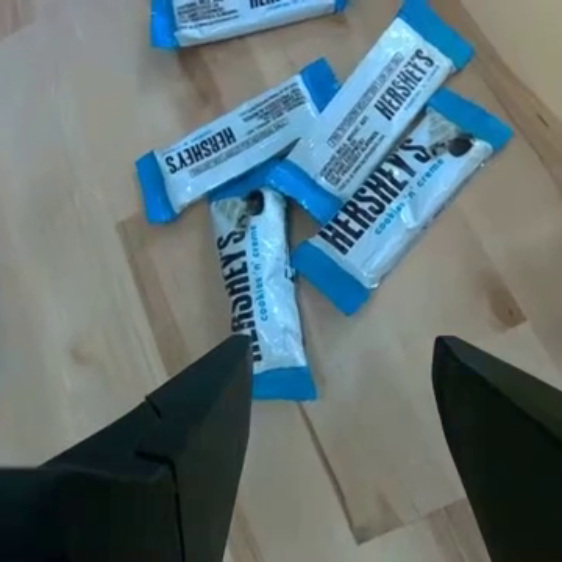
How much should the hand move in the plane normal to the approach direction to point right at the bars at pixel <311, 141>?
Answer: Left 0.4 in, up 1.4 in.
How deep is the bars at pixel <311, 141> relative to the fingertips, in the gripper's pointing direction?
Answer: About 4.1 in.
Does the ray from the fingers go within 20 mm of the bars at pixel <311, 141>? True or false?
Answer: False.
